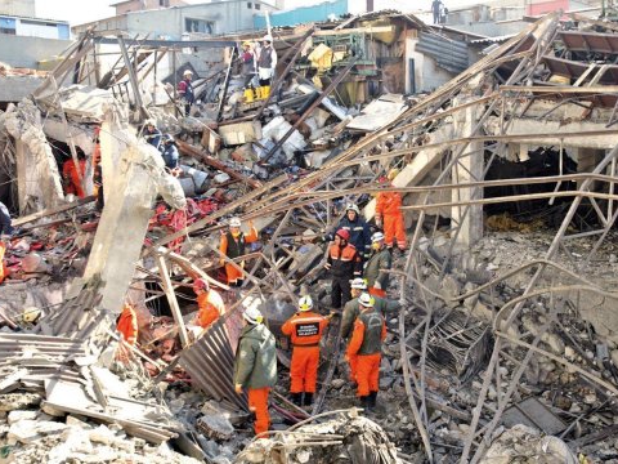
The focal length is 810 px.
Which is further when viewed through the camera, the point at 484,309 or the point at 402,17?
the point at 402,17

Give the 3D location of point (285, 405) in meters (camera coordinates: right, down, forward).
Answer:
(-0.30, 2.21, 10.26)

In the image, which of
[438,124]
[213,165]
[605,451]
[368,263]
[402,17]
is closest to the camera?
[605,451]

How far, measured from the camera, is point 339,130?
748 inches

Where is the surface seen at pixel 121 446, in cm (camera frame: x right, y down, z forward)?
(-157, 179, 675)

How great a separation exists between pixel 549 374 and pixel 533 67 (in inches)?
186

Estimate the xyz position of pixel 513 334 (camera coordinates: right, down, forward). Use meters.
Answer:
(2.95, 1.48, 11.61)

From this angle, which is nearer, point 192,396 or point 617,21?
point 192,396

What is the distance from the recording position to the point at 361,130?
18.6 meters

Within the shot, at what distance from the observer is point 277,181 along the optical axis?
1205cm

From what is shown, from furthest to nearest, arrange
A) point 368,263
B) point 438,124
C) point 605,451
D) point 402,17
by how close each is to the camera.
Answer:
point 402,17
point 438,124
point 368,263
point 605,451

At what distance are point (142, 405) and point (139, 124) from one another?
9.66m

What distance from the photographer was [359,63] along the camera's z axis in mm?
21904

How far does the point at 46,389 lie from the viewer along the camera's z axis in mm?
7430

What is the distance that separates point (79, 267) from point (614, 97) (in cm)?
872

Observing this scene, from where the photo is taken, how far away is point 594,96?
1218 centimetres

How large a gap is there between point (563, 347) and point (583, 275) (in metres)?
1.07

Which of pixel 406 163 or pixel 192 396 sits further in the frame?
pixel 406 163

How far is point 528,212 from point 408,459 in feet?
24.0

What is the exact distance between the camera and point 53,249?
14.3 metres

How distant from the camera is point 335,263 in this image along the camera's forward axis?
12.1 metres

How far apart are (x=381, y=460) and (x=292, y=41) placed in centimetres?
1785

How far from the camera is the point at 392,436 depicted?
985 centimetres
